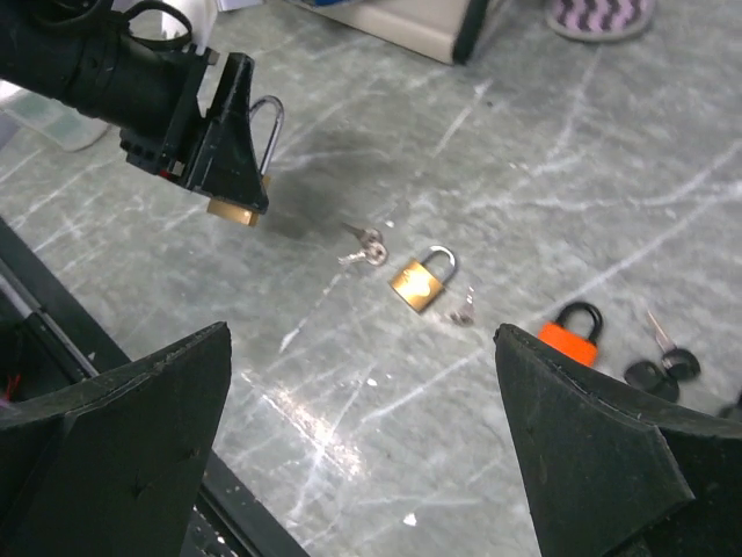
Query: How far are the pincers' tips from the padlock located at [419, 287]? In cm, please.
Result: ~23.5 cm
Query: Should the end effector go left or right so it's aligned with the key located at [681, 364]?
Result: Right
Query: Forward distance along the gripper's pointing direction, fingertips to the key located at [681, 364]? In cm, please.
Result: ~7.9 cm
